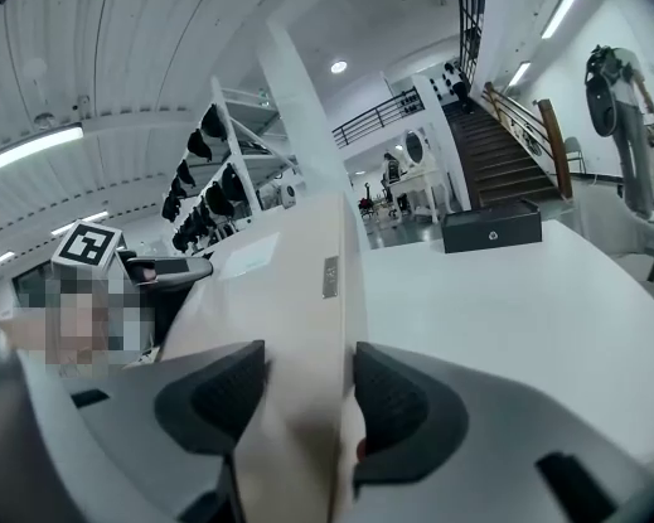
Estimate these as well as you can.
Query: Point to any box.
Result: <287, 306>
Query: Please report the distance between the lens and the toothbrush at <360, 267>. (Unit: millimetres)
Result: I don't see the toothbrush anywhere in the frame.
